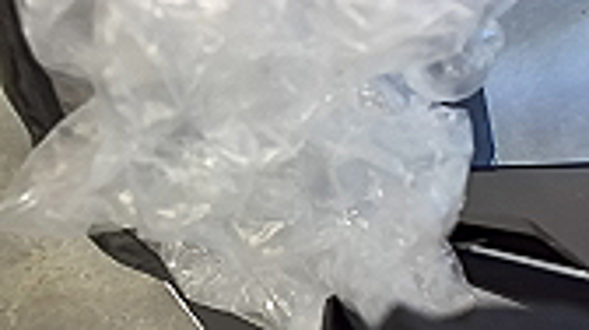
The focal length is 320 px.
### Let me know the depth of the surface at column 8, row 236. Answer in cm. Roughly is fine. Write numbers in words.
sixty-one centimetres

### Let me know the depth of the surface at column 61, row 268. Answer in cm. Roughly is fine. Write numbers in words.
sixty-four centimetres

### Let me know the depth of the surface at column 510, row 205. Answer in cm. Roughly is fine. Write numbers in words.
twenty-three centimetres

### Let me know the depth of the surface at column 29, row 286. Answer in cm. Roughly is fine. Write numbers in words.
sixty-two centimetres

